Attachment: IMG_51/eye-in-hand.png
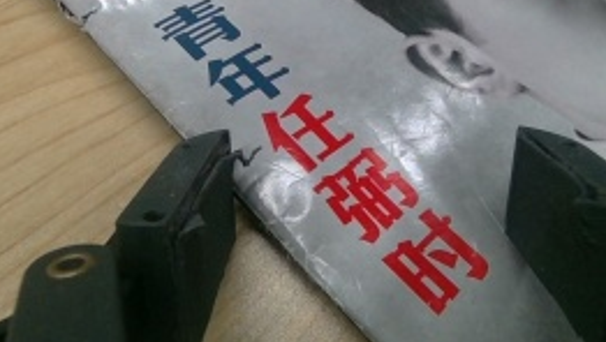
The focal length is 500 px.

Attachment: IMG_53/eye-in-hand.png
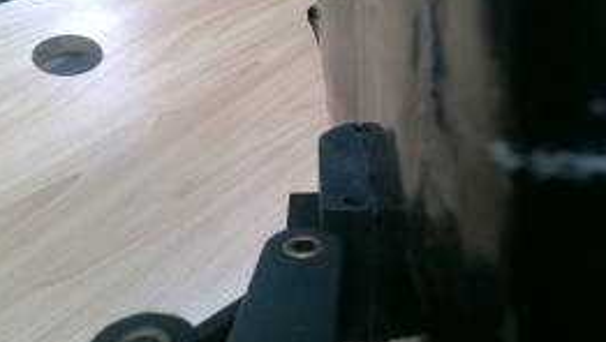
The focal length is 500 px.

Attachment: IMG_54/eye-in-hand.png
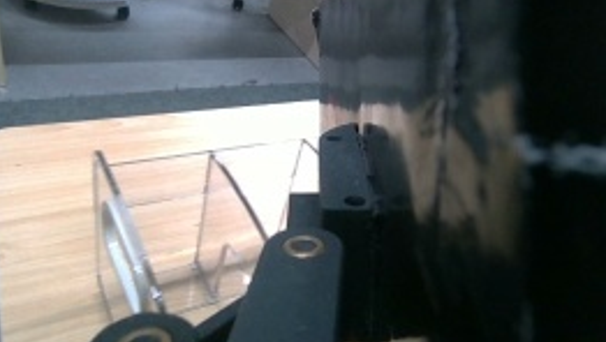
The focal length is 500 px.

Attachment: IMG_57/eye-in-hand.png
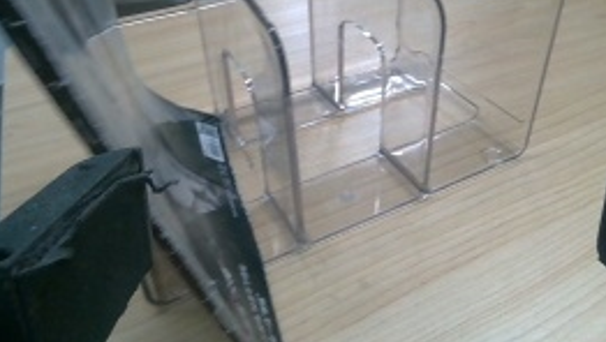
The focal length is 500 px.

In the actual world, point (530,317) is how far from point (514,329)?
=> Straight line: 11 millimetres.
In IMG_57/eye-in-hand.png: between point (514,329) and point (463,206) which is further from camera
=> Point (463,206) is farther.
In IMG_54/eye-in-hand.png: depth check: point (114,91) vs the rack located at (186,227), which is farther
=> The more distant is point (114,91).
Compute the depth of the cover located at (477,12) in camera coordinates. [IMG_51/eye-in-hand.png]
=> Close to 129 millimetres.
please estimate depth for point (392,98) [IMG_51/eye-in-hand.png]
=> 117 millimetres from the camera.
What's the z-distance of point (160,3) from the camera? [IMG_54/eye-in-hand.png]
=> Maybe 2183 millimetres.
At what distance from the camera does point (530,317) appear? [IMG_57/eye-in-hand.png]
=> 229 millimetres from the camera.
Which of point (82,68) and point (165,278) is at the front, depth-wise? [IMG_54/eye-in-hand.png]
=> point (165,278)
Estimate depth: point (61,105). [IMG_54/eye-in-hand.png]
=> Maybe 1485 millimetres.
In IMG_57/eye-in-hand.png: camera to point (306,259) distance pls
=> Maybe 261 millimetres.
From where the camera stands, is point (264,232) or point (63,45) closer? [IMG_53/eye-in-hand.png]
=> I'd say point (264,232).
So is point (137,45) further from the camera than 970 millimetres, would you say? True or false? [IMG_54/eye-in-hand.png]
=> true
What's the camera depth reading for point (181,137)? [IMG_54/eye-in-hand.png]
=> I'd estimate 572 millimetres.
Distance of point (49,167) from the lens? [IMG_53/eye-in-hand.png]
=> Close to 319 millimetres.
